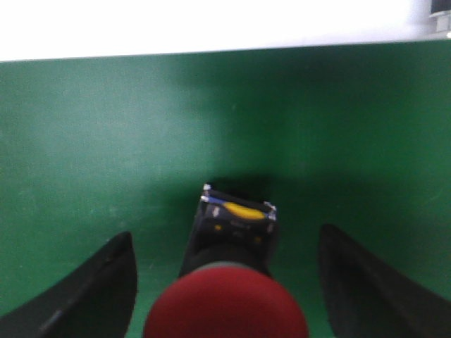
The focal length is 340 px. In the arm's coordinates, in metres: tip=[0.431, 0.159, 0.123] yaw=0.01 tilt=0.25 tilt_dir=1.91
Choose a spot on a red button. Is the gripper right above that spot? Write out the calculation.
Red button: pixel (227, 310)
Where the gripper would land: (230, 255)
Gap right in the picture: about 0.002 m
Gap up in the picture: about 0.003 m
Picture right, in the arm's axes = (cos(yaw), sin(yaw)) = (cos(0.01), sin(0.01)) = (1.000, 0.010)
Picture up, in the arm's axes = (-sin(yaw), cos(yaw)) = (-0.010, 1.000)
Move = gap right * picture right + gap up * picture up = 0.002 * (1.000, 0.010) + 0.003 * (-0.010, 1.000) = (0.002, 0.003) m
Target = tip + move = (0.431, 0.159) + (0.002, 0.003) = (0.433, 0.162) m
Distance to move = sqrt(0.002^2 + 0.003^2) = 0.004 m
Lined up (within 0.02 m)? 0.004 < 0.02, so yes
